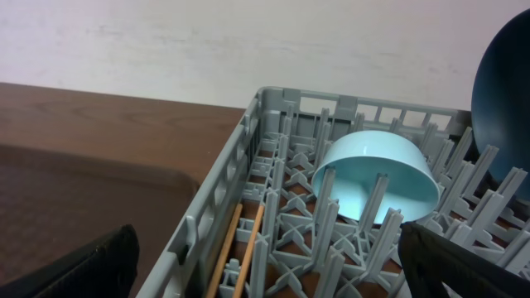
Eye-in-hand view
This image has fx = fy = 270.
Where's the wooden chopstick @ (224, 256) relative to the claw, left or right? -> left
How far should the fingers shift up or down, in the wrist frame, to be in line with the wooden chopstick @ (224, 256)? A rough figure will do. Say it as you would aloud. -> down thirteen centimetres
